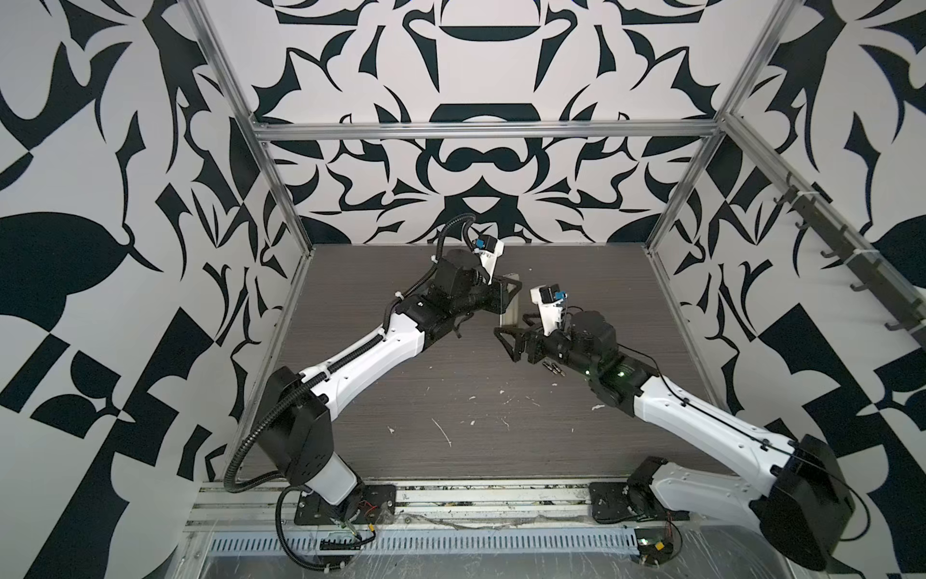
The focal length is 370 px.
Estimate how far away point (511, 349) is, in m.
0.71
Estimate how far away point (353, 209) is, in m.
1.16
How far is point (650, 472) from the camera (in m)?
0.66
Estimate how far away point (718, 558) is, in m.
0.70
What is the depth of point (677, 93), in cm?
88.9
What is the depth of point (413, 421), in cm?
87.2
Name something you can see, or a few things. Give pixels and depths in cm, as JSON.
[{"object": "white slotted cable duct", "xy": [587, 541], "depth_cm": 71.9}, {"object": "small circuit board", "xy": [654, 544], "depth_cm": 71.8}, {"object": "aluminium base rail frame", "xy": [543, 507], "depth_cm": 74.8}, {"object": "horizontal aluminium frame bar", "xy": [263, 131], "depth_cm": 93.0}]
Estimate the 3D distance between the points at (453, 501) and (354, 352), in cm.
47.3
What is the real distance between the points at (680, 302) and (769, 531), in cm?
79.6
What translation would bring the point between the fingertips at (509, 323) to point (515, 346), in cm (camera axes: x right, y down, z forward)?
0.1, 3.3, -9.3
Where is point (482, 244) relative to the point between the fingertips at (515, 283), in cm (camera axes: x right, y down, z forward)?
-7.5, -7.3, -9.2
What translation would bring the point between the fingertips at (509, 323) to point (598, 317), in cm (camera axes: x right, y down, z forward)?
12.6, -2.9, -17.1
